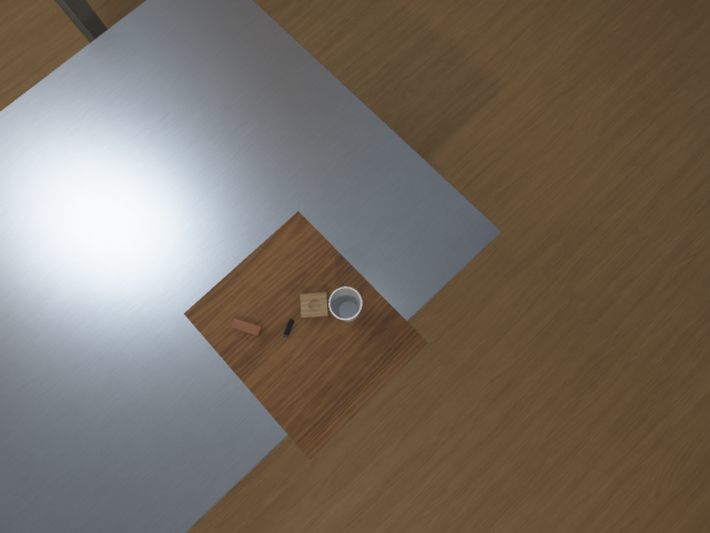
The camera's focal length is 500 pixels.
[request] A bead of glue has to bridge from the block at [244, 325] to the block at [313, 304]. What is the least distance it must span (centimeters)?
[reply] 9.2 cm
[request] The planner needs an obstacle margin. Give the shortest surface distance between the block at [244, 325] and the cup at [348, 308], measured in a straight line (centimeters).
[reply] 17.1 cm
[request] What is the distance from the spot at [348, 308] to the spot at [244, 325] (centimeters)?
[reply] 23.8 cm
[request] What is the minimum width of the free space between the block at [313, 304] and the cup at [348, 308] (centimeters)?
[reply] 1.9 cm
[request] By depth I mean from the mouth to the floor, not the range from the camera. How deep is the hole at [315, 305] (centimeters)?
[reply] 0.6 cm
